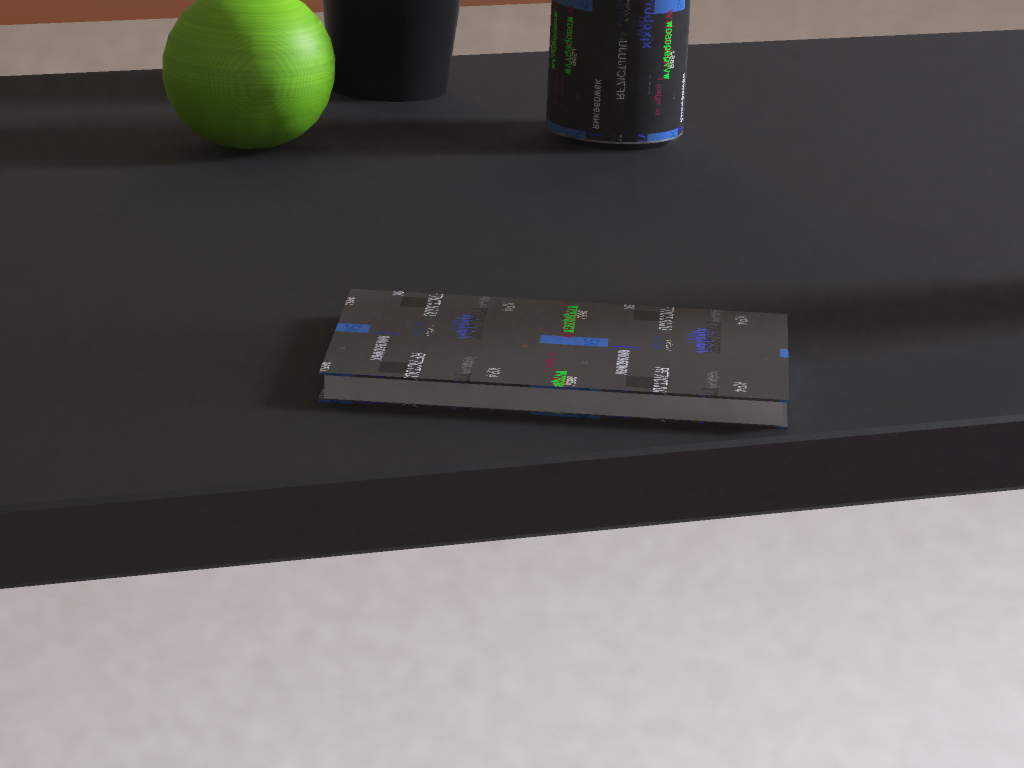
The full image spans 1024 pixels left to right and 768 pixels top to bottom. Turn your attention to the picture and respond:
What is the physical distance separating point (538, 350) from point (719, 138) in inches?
16.88

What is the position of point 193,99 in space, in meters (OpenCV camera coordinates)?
(-0.146, -0.130, 1.807)

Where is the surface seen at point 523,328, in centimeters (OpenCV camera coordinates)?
(0.4, -2.1, 152.4)

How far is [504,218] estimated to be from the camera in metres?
1.734

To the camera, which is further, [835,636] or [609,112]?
[835,636]

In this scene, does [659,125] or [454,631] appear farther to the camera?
[454,631]

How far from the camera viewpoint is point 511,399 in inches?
57.30

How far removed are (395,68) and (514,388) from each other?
514 mm

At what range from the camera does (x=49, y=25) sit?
253.70 inches

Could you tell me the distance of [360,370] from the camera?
146.0 centimetres

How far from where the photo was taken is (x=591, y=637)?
3.802 m

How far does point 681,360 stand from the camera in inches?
58.70

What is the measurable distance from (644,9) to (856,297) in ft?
0.878

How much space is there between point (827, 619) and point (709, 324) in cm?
236.4

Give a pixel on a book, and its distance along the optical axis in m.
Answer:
(559,359), 1.485 m

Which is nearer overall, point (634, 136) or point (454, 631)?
point (634, 136)

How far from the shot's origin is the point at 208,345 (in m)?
1.524

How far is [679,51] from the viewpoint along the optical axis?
1.867 m
